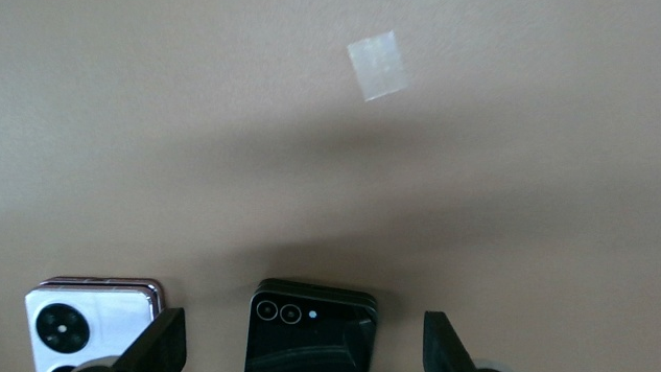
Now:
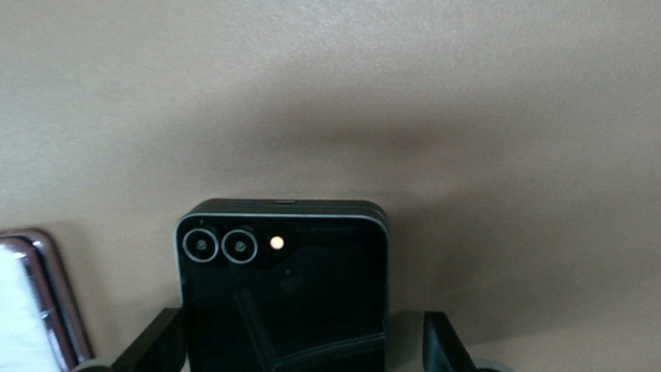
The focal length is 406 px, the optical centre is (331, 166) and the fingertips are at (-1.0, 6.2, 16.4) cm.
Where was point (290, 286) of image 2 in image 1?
[316, 340]
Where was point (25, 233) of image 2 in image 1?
[146, 282]
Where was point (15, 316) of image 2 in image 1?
[128, 334]
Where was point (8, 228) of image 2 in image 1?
[136, 277]
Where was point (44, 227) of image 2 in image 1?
[157, 278]
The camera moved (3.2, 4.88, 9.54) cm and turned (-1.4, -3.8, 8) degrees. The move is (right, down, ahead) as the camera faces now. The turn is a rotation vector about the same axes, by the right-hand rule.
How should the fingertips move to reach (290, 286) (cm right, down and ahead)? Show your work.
In image 1: (316, 340)
Lens distortion: small
Corrected for the turn = (316, 340) rotated by (1.4, 3.8, -8) degrees = (366, 327)
Disparity in x = 366 - 290 = 76 px
Pixels from centre = 366 - 331 = 35 px
Depth = (focal length × move right - pixels from centre × move ahead) / disparity = (406 × 3.2 - 35 × 9.54) / 76 = (1299.2 - 333.9) / 76 = 965.3 / 76 = 12.7 cm
Right of the camera = (x - centre x) × depth / focal length = (290 - 331) × 12.7 / 406 = -1.3 cm
Down from the camera = (y - centre y) × depth / focal length = (286 - 166) × 12.7 / 406 = 3.8 cm
Offset = (right, down, depth) - fingertips = (-1.3, 3.8, 12.7) - (-1.0, 6.2, 16.4) = (-0.3, -2.4, -3.7) cm
Between the fingers? no
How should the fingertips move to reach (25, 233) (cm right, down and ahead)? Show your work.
In image 1: (146, 282)
Lens distortion: small
Corrected for the turn = (146, 282) rotated by (1.4, 3.8, -8) degrees = (195, 290)
Disparity in x = 195 - 25 = 170 px
Pixels from centre = 195 - 331 = -136 px
Depth = (focal length × move right - pixels from centre × move ahead) / disparity = (406 × 3.2 - (-136) × 9.54) / 170 = (1299.2 - (-1297.44)) / 170 = 2596.64 / 170 = 15.3 cm
Right of the camera ≈ -11.7 cm
Down from the camera ≈ 2.6 cm
Offset = (right, down, depth) - fingertips = (-11.7, 2.6, 15.3) - (-1.0, 6.2, 16.4) = (-10.7, -3.6, -1.1) cm
Between the fingers? no
